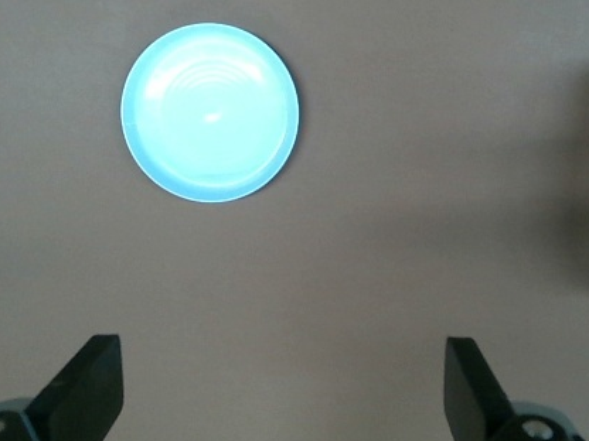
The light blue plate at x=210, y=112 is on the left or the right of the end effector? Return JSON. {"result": "left"}
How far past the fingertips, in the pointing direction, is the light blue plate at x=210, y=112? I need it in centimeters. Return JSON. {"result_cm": 42.1}
